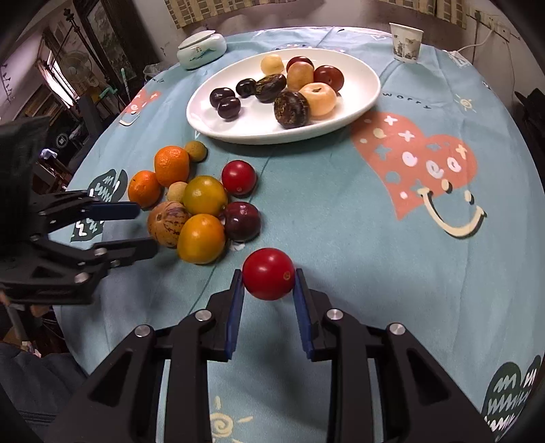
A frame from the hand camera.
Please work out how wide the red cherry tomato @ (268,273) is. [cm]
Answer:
Approx. 2.8cm.
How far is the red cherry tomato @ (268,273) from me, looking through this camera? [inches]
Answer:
Approx. 4.0in.
